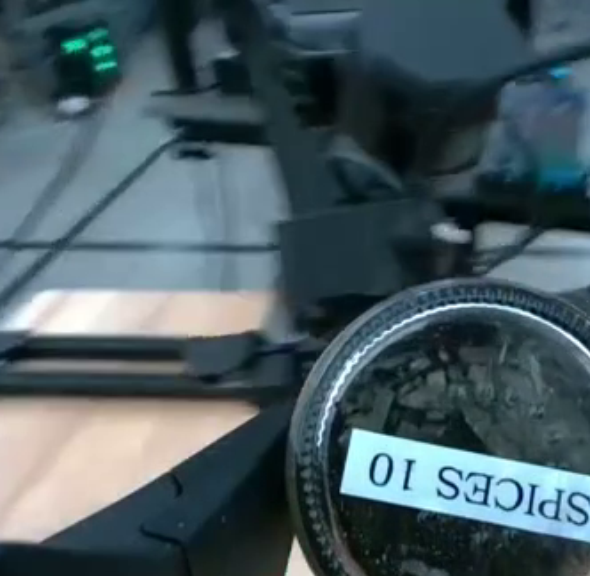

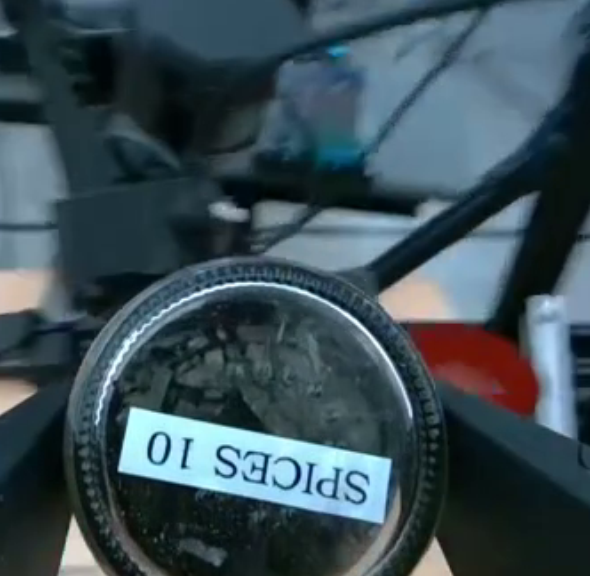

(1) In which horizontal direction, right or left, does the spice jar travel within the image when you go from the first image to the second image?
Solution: Left.
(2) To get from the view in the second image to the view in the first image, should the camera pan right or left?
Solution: Left.
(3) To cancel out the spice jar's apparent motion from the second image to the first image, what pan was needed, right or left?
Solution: Right.
